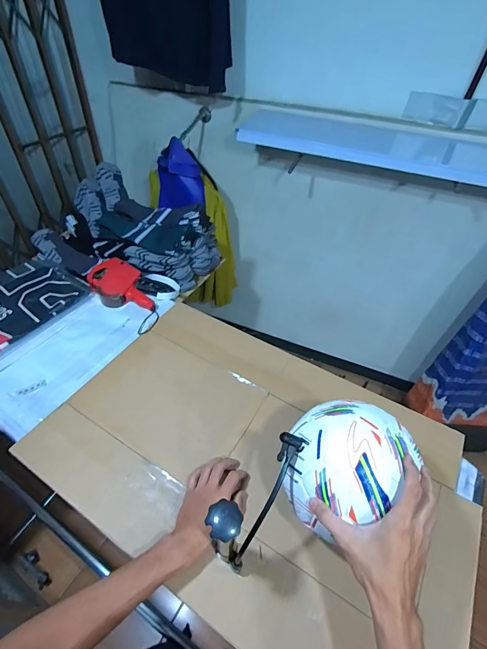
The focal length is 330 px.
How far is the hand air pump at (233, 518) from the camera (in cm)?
50.7
